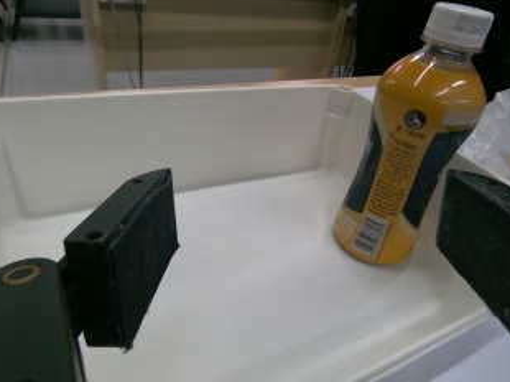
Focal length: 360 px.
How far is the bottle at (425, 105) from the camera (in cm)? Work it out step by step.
Actual size ≈ 16.5 cm
Edge pixels: (351, 256), (474, 8)
Size in pixels = √((474 − 351)² + (256 − 8)²) = 277 px
Depth = focal length × actual size / size in pixels = 360 × 16.5 / 277 = 21.4 cm
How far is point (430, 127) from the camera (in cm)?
19.3
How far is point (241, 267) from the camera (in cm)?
23.9
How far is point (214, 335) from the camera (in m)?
0.197
